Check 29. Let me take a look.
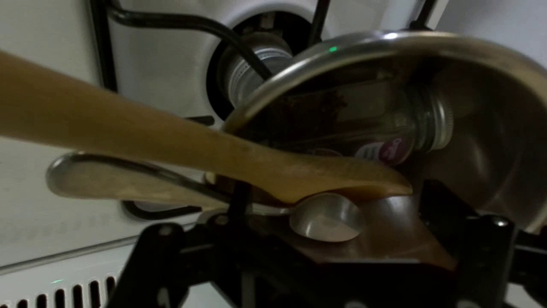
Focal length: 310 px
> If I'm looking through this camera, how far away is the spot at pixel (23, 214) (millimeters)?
Its depth is about 204 mm.
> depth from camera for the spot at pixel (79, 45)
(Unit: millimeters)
About 158 mm.
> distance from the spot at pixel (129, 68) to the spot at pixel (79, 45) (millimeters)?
It's about 32 mm.
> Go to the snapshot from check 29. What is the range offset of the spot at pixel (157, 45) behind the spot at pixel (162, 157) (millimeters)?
Roughly 83 mm farther from the camera.
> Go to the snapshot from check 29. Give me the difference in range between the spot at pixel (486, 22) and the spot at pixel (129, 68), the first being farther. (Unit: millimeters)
108 mm, approximately.
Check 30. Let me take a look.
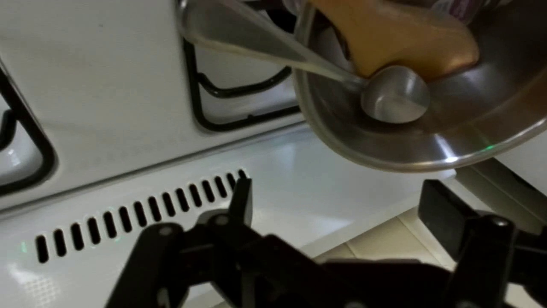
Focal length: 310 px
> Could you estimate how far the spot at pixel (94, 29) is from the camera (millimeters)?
Maybe 178 mm.
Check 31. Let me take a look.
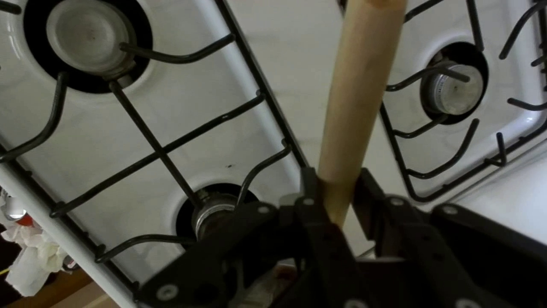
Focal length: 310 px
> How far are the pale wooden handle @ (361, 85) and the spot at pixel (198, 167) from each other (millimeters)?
Close to 252 mm.
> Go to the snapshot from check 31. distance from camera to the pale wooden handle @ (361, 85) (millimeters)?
114 mm, roughly.
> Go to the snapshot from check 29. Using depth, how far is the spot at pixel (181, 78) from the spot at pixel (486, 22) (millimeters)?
I get 286 mm.
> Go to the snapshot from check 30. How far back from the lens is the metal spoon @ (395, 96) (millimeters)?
Somewhere near 205 mm.
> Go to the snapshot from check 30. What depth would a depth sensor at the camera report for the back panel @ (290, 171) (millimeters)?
That's 290 mm.
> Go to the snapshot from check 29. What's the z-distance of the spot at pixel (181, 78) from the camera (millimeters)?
About 215 mm.
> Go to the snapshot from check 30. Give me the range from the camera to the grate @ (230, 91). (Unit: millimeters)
It's about 220 mm away.
